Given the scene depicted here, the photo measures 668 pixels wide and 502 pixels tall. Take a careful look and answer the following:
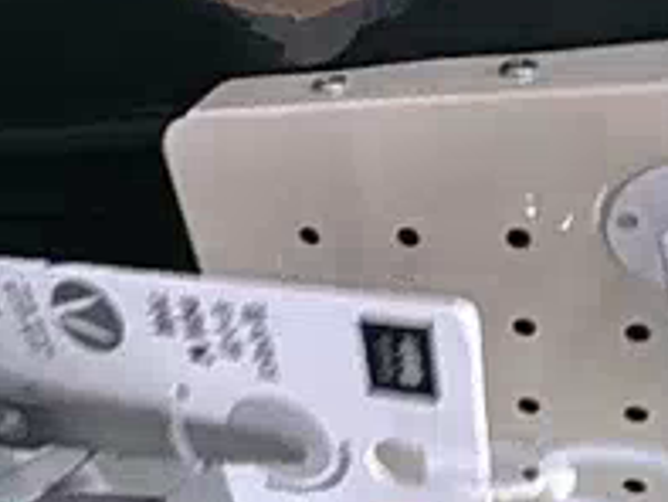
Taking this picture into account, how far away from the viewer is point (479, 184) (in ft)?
0.62

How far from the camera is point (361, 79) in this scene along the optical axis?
19.9 cm

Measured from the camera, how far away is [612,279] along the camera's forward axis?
0.630 ft

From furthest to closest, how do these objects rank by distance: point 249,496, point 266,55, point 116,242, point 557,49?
point 116,242
point 266,55
point 557,49
point 249,496

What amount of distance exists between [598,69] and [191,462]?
0.13 metres

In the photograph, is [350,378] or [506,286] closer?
[350,378]

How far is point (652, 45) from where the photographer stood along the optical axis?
18.2cm

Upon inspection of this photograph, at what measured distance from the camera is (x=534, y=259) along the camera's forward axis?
19.5 centimetres

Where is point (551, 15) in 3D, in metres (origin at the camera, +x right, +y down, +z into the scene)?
(0.056, -0.062, 0.189)

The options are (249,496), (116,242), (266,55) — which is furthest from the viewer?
(116,242)

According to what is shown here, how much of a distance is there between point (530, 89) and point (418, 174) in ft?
0.12

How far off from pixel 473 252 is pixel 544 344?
0.03 m

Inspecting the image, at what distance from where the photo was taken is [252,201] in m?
0.21

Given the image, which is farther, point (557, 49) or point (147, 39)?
point (147, 39)

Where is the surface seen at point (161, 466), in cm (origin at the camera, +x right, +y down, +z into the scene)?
(-3.7, 4.5, 15.8)

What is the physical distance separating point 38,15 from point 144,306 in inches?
5.78

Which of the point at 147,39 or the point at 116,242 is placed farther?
the point at 116,242

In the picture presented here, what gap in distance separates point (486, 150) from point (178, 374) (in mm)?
93

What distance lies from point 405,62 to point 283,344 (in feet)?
0.36

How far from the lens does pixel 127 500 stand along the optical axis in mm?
168

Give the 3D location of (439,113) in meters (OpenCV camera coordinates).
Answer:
(0.026, -0.034, 0.181)

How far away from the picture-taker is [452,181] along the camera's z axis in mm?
190

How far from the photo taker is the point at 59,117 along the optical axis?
0.25m
